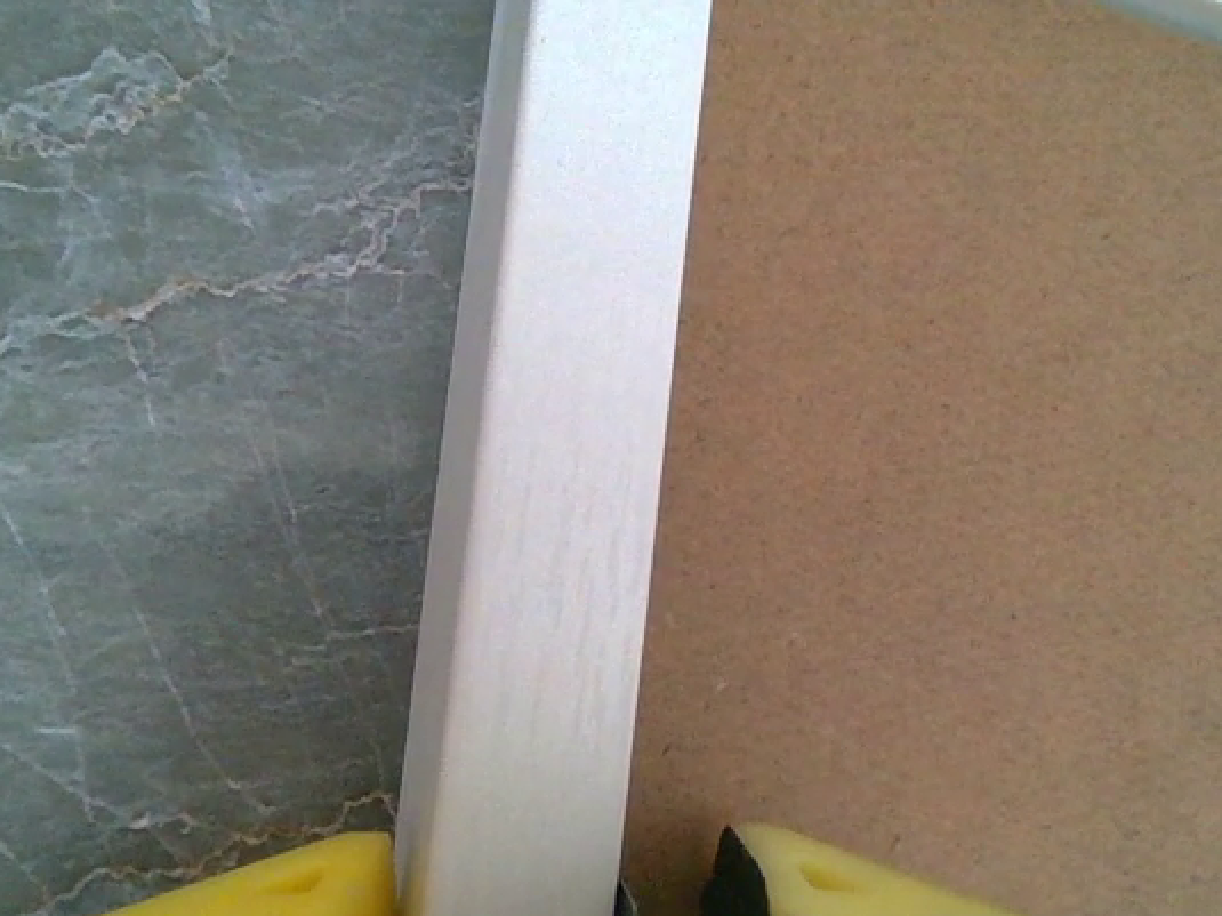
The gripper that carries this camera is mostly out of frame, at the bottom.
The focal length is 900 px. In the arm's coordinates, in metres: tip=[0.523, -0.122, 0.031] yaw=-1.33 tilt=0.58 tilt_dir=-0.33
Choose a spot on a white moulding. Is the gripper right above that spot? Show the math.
White moulding: at (517, 752)
Going straight down, the gripper lands at: (566, 883)
Error right in the picture: about -0.007 m
Error up in the picture: about 0.016 m
Picture right, in the arm's axes = (cos(yaw), sin(yaw)) = (cos(-1.33), sin(-1.33)) = (0.238, -0.971)
Picture up, in the arm's axes = (-sin(yaw), cos(yaw)) = (0.971, 0.238)
Move = error right * picture right + error up * picture up = -0.007 * (0.238, -0.971) + 0.016 * (0.971, 0.238) = (0.014, 0.011) m
Goal = tip + move = (0.523, -0.122) + (0.014, 0.011) = (0.537, -0.111) m
Length of the move = sqrt(0.014^2 + 0.011^2) = 0.018 m
Lined up (within 0.02 m)? 0.018 < 0.02, so yes
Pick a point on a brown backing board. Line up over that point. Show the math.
Brown backing board: at (974, 622)
Going straight down, the gripper lands at: (566, 883)
Error right in the picture: about 0.059 m
Error up in the picture: about 0.025 m
Picture right, in the arm's axes = (cos(yaw), sin(yaw)) = (cos(-1.33), sin(-1.33)) = (0.238, -0.971)
Picture up, in the arm's axes = (-sin(yaw), cos(yaw)) = (0.971, 0.238)
Move = error right * picture right + error up * picture up = 0.059 * (0.238, -0.971) + 0.025 * (0.971, 0.238) = (0.038, -0.051) m
Goal = tip + move = (0.523, -0.122) + (0.038, -0.051) = (0.561, -0.173) m
Length of the move = sqrt(0.038^2 + (-0.051)^2) = 0.064 m
Lined up to begin with (within 0.02 m)? 0.064 >= 0.02, so no
